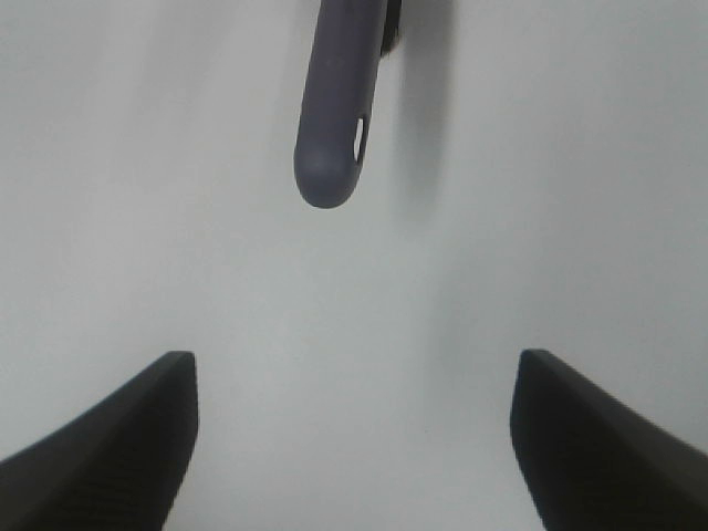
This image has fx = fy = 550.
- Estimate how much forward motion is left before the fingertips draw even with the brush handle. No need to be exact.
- About 135 mm
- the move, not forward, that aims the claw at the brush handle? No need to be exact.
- 3 mm to the left, then 53 mm up
